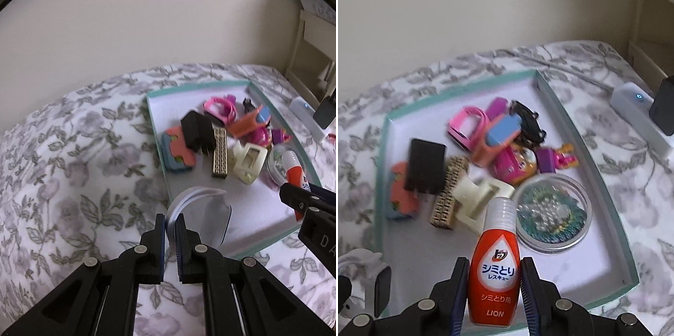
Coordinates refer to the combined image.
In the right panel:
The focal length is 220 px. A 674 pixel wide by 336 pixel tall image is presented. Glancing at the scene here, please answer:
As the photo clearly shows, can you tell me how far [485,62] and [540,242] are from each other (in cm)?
33.1

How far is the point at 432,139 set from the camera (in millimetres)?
273

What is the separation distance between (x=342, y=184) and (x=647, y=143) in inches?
16.89

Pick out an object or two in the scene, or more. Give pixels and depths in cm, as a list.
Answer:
- bottle [495, 268]: 9.8 cm

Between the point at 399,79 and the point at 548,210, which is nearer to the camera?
the point at 548,210

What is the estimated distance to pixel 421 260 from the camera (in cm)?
19.0

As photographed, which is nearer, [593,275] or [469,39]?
[593,275]

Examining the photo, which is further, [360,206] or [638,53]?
[638,53]

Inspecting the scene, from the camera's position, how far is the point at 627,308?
0.480 feet

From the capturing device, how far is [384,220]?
0.205 m

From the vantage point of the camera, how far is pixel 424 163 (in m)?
0.210

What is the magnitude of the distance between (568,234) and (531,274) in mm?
79

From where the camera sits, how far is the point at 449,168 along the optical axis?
0.225 m

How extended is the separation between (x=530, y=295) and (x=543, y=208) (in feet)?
0.330

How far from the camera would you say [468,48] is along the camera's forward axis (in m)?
0.404

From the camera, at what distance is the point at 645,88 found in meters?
0.301

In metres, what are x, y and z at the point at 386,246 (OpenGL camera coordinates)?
(-0.125, -0.078, -0.193)

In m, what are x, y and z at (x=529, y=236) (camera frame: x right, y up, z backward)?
(0.018, -0.051, -0.160)
